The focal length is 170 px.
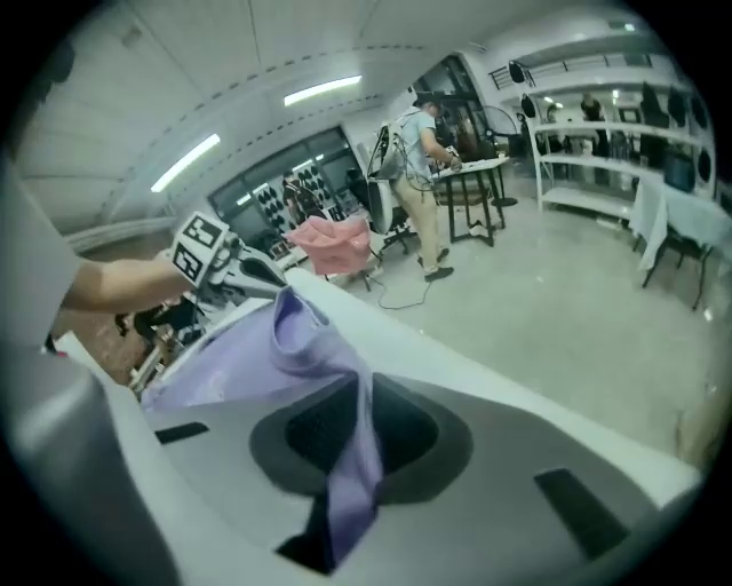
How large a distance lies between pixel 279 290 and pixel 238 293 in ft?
0.230

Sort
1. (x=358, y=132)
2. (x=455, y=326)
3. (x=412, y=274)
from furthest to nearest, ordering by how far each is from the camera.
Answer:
(x=358, y=132) > (x=412, y=274) > (x=455, y=326)

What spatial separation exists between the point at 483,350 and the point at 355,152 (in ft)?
15.078

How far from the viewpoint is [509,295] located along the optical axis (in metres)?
0.980

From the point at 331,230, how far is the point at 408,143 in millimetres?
1286

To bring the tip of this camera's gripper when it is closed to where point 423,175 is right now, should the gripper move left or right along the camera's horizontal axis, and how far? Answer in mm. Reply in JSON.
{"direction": "right", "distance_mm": 421}

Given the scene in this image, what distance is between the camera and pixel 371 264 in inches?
80.94

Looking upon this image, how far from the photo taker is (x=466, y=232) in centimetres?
177.9

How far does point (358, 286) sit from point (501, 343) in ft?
4.652

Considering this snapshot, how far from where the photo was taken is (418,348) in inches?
5.45

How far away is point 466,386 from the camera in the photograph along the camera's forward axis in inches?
3.87

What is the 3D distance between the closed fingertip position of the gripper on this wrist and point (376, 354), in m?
0.048

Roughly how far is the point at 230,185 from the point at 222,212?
2.118ft

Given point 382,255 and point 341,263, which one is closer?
point 341,263

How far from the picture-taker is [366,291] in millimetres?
1759

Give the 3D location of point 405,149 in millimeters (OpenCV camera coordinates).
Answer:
(271, -938, 936)

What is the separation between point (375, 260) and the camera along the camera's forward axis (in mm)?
2119

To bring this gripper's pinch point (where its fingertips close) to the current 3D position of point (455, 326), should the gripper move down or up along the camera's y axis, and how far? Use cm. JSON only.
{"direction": "down", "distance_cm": 17.3}

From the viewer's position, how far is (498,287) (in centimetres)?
107.2

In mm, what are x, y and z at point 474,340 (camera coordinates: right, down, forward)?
(644, 287, 896)

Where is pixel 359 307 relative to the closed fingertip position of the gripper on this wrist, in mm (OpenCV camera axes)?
(1, -33, 113)

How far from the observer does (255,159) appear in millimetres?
2928

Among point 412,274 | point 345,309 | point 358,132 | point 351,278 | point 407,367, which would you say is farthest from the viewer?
point 358,132

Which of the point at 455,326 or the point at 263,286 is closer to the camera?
the point at 263,286

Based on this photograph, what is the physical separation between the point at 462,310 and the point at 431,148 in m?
1.081

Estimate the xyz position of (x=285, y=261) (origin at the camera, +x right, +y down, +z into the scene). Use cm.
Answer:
(-68.2, -26.0, 140.9)

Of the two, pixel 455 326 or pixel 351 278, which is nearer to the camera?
pixel 455 326
